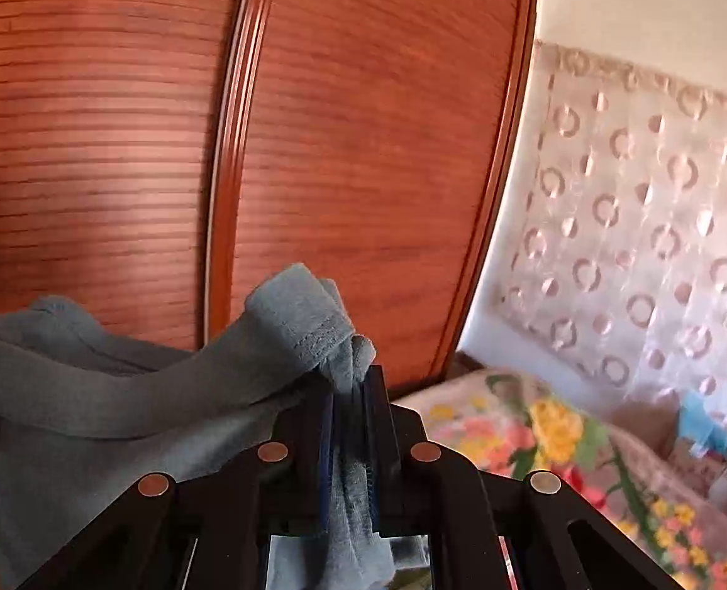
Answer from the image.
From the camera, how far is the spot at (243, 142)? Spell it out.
Fifty-eight centimetres
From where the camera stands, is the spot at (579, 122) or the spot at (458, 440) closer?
The spot at (458, 440)
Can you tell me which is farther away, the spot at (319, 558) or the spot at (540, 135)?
The spot at (540, 135)
